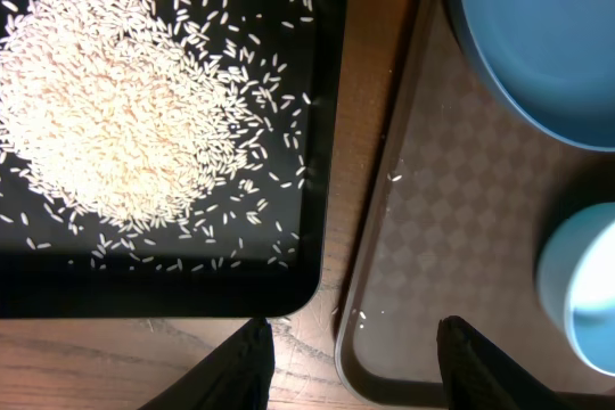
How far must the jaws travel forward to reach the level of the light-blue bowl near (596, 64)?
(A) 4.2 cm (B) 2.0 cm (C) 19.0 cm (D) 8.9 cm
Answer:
C
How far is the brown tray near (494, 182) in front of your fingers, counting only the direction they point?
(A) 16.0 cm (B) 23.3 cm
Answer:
A
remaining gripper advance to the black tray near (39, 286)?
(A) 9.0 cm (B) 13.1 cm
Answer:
A
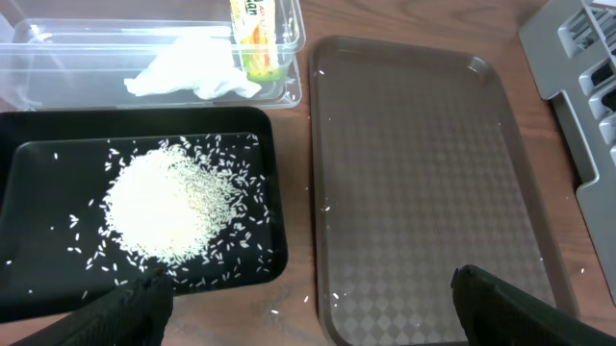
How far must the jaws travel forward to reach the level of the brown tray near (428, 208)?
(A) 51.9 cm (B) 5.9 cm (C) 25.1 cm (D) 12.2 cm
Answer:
C
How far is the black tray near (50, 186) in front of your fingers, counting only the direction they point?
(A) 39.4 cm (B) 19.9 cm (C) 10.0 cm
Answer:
B
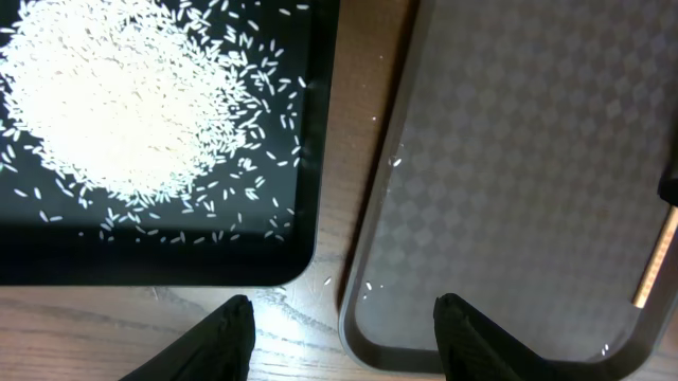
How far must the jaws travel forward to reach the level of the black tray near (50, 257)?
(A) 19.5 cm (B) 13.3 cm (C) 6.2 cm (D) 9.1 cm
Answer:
D
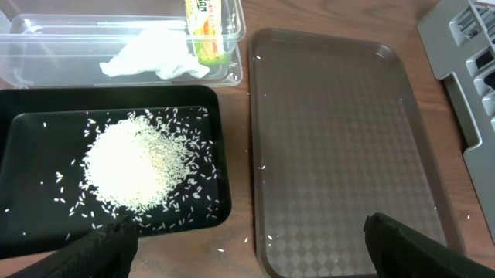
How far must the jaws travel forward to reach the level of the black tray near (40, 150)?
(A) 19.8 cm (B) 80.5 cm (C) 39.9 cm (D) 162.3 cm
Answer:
A
